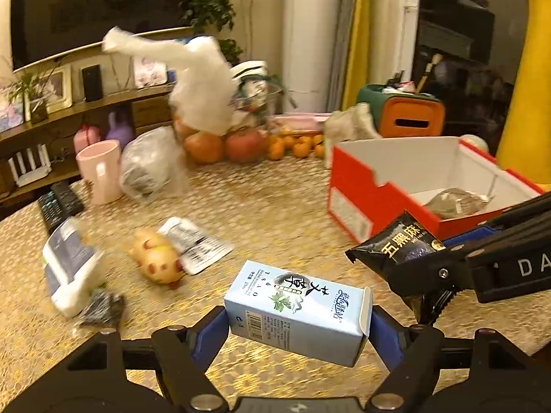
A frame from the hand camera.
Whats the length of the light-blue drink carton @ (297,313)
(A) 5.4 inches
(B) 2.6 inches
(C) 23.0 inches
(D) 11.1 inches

B

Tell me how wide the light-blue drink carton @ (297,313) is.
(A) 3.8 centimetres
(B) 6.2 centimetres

A

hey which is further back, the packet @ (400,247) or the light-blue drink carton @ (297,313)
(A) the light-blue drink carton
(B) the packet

B

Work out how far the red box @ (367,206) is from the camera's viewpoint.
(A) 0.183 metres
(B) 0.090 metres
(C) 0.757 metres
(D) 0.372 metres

D

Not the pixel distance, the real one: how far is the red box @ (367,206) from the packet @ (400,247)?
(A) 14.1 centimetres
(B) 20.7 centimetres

B

